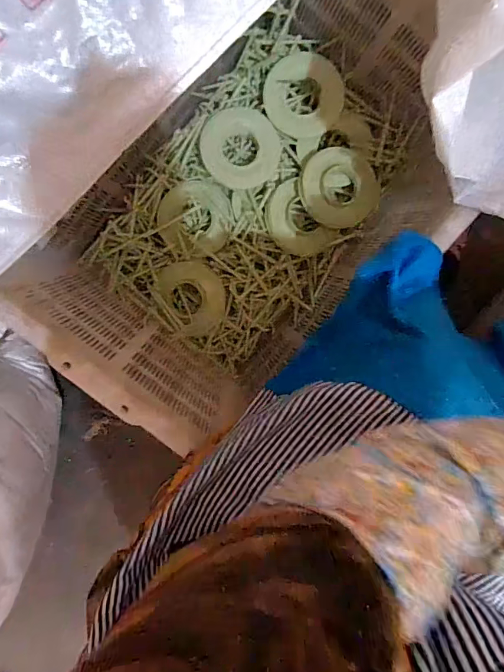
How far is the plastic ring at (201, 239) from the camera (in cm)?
73.2
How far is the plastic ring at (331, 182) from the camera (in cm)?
71.6
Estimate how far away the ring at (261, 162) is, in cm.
72.3
